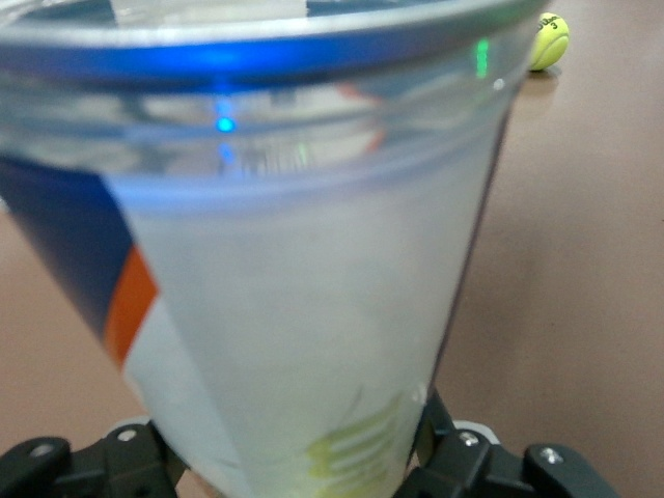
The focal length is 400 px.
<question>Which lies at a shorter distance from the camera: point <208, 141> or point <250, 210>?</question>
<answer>point <250, 210></answer>
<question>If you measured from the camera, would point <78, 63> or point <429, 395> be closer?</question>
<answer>point <429, 395></answer>
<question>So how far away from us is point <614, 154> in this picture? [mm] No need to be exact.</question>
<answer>approximately 398 mm</answer>
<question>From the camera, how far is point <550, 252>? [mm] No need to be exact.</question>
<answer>approximately 303 mm</answer>
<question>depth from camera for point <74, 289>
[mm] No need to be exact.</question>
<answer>approximately 192 mm</answer>
